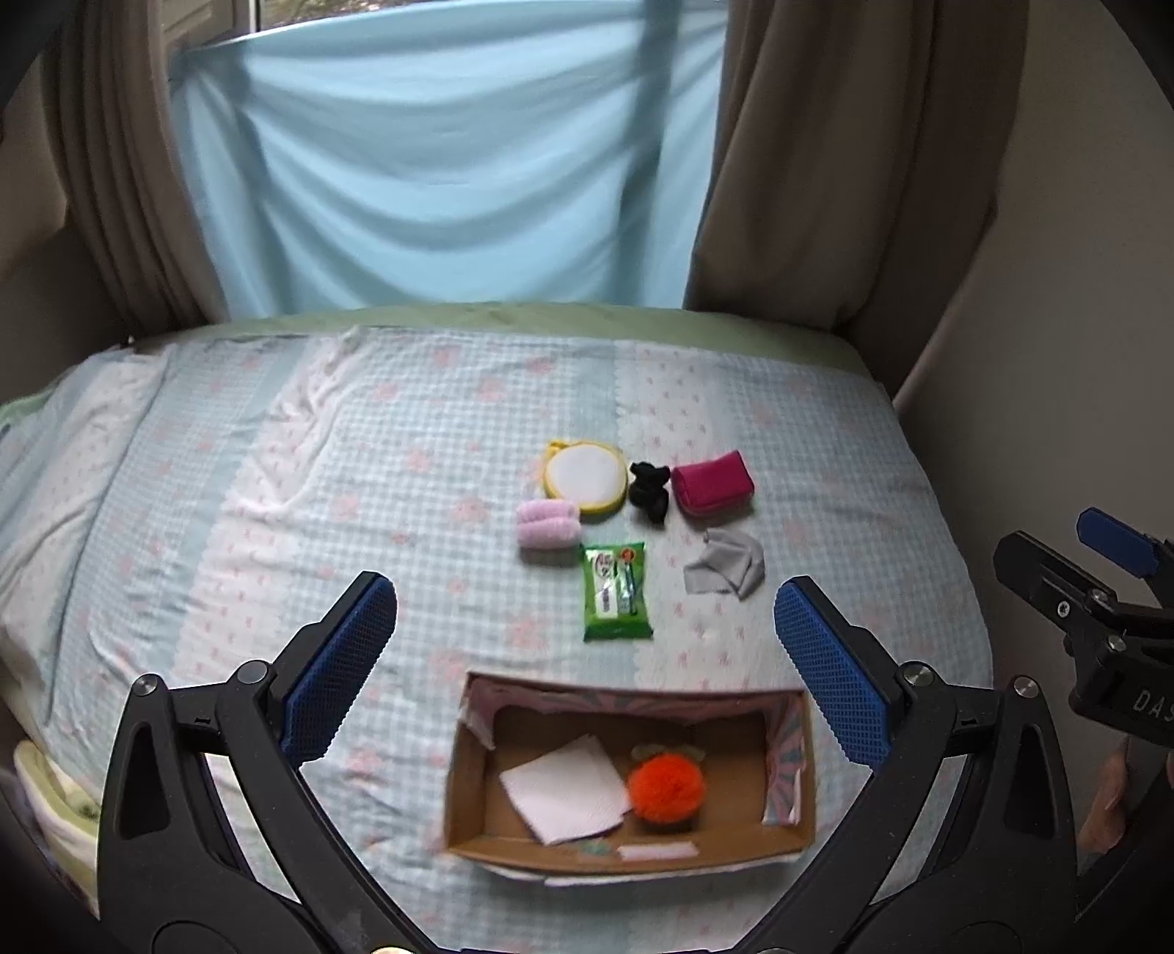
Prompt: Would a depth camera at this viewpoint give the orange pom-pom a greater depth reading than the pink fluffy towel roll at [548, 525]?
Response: no

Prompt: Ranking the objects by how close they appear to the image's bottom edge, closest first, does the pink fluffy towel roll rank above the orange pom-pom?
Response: no

